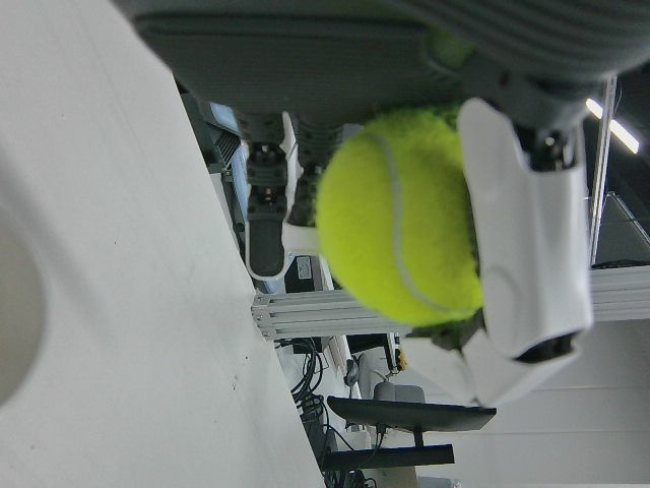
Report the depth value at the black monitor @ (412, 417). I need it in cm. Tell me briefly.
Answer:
The camera depth at the black monitor @ (412, 417) is 94.7 cm.
